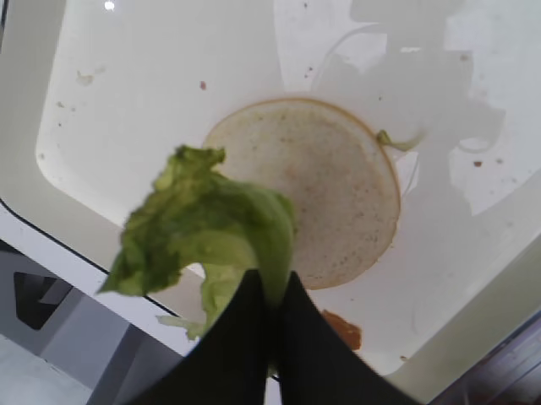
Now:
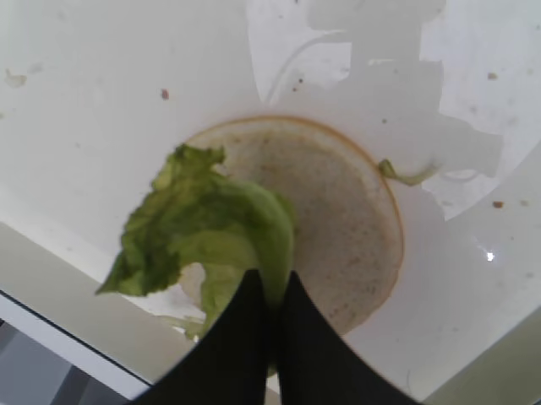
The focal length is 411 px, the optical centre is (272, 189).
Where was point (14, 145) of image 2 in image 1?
[84, 132]
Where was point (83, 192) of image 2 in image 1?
[138, 169]
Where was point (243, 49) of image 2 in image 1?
[264, 45]
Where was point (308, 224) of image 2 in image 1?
[319, 185]
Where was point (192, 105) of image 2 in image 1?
[224, 93]
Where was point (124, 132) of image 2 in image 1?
[171, 117]
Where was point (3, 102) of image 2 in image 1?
[75, 97]
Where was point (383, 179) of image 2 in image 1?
[380, 145]
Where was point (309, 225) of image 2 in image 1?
[321, 186]
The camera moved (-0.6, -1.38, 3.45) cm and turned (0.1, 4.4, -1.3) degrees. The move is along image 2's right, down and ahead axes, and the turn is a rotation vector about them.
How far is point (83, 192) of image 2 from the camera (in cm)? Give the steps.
In image 1: (138, 169)
Lens distortion: small
Corrected for the turn = (138, 169) rotated by (-0.1, -4.4, 1.3) degrees = (103, 166)
Parallax in y = 166 - 192 = -26 px
Pixels from centre = 166 - 189 = -23 px
Depth = (focal length * move down - pixels from centre * move ahead) / parallax = (411 * (-1.38) - (-23) * 3.45) / (-26) = (-567.18 - (-79.35)) / (-26) = -487.83 / (-26) = 18.8 cm
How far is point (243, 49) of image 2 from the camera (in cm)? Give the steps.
In image 1: (264, 45)
Lens distortion: small
Corrected for the turn = (264, 45) rotated by (-0.1, -4.4, 1.3) degrees = (236, 45)
Parallax in x = 236 - 243 = -7 px, too small to triangulate
Depth by eye ≈ 14.0 cm
